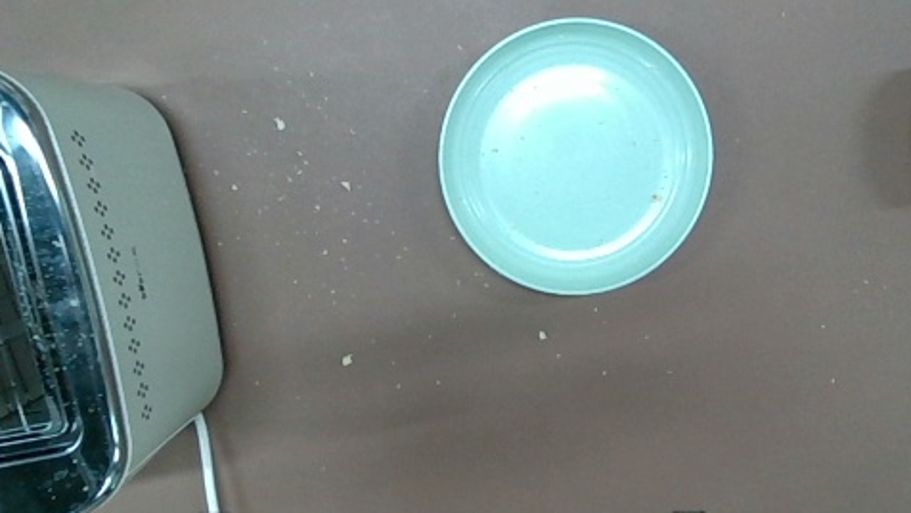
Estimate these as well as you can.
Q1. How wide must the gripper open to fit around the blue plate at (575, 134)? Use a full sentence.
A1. Side to side, the width of the blue plate at (575, 134) is about 19.9 centimeters.

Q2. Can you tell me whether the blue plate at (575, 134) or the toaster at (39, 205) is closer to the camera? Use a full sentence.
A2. Checking the blue plate at (575, 134) against the toaster at (39, 205), the one with less depth is the toaster.

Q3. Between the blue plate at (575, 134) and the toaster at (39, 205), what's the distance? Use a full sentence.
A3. The distance from the blue plate at (575, 134) to the toaster at (39, 205) is 34.7 centimeters.

